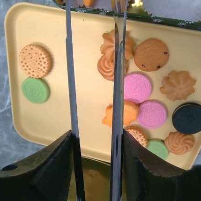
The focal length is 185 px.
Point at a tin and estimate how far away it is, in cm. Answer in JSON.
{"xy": [138, 11], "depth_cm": 20.3}
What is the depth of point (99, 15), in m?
0.224
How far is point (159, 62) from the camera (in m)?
0.234
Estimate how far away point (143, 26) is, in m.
0.222
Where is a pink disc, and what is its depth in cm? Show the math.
Location: (137, 87)
Opposite edges: (138, 72), (138, 103)
Apparent span = 103 - 72 = 31 px
Actual span ≈ 4.3 cm
Distance from the camera = focal length · actual span / apparent span = 185 · 4.3 / 31 = 25.7 cm
